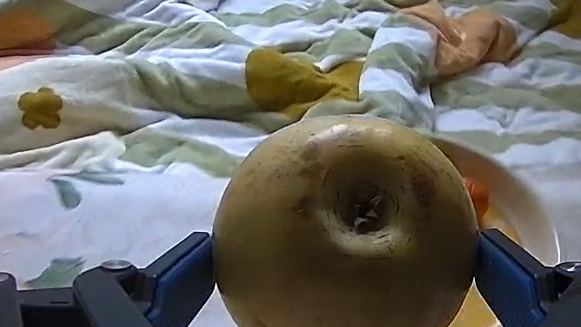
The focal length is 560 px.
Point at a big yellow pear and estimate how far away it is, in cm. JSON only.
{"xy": [343, 234], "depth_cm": 11.5}
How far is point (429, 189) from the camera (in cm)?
12.1
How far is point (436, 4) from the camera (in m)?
1.03
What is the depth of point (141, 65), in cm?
75.3
